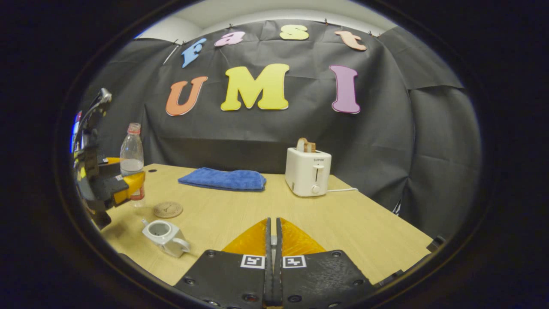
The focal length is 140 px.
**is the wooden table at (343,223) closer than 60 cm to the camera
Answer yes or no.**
Yes.

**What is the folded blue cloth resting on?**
The folded blue cloth is on the light wooden table.

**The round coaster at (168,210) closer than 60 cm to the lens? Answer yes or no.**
Yes.

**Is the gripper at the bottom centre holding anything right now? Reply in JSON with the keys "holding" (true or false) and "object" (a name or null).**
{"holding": false, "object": null}

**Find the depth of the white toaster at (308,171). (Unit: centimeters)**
43.1 cm.

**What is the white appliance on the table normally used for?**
Toasting bread

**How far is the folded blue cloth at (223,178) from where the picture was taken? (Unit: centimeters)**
55.2 cm.

